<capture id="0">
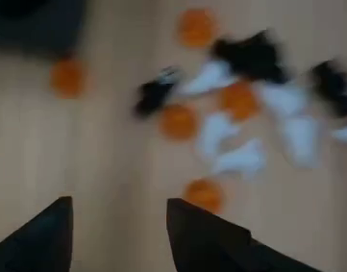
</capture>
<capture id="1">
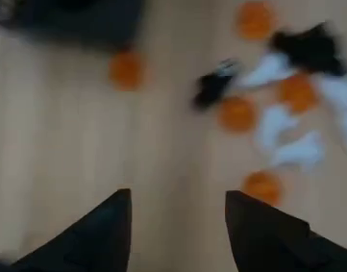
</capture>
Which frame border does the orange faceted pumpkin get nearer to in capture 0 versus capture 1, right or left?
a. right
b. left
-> b
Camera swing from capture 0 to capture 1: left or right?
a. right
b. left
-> b
